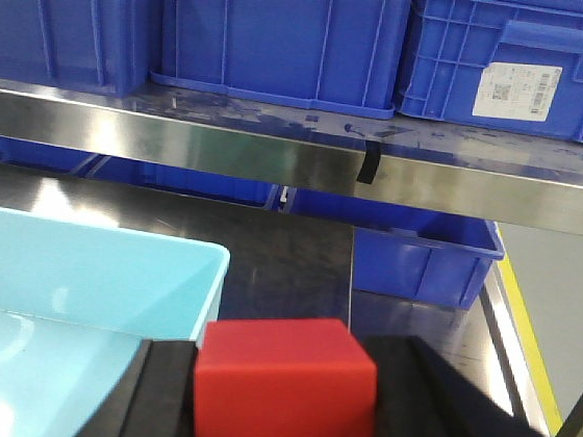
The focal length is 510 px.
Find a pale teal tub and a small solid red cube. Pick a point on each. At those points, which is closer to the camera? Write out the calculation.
Pale teal tub: pixel (52, 302), depth ~ 43.4 cm
Small solid red cube: pixel (285, 387), depth ~ 9.2 cm
Comparison: 9.2 < 43.4
Closer to the camera: small solid red cube
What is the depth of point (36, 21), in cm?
62.0
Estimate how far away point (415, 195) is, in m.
0.589
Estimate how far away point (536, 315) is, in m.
1.775
